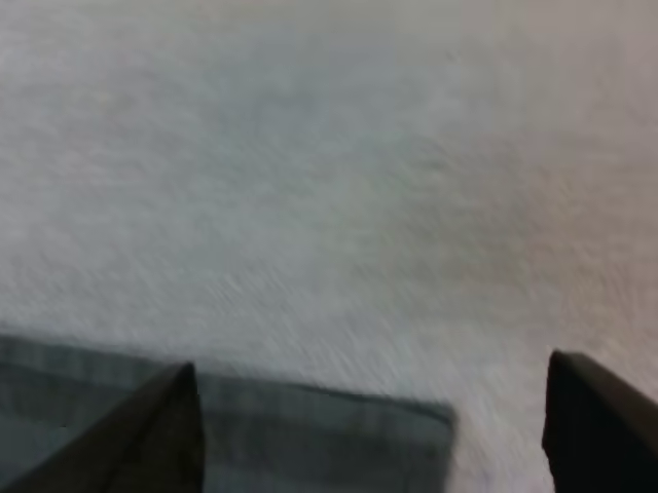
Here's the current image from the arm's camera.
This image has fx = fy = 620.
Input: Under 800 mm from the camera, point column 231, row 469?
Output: yes
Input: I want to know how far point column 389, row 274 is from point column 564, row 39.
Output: 155 mm
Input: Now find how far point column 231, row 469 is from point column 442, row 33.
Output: 260 mm
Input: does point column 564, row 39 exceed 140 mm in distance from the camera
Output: yes
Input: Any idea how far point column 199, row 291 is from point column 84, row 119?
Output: 131 mm
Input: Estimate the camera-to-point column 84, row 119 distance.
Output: 379 mm
